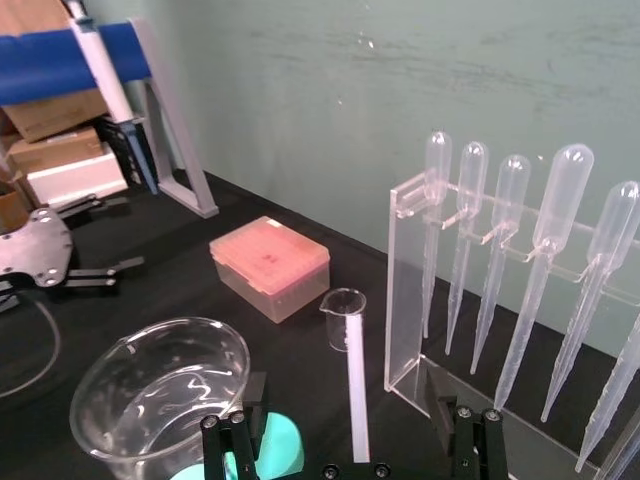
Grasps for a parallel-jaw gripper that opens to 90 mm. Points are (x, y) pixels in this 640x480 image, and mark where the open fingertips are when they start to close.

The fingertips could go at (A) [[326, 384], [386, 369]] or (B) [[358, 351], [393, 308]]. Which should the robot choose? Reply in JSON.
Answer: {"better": "A", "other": "finger_hits_object"}

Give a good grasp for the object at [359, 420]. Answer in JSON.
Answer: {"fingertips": [[325, 392], [389, 389]]}

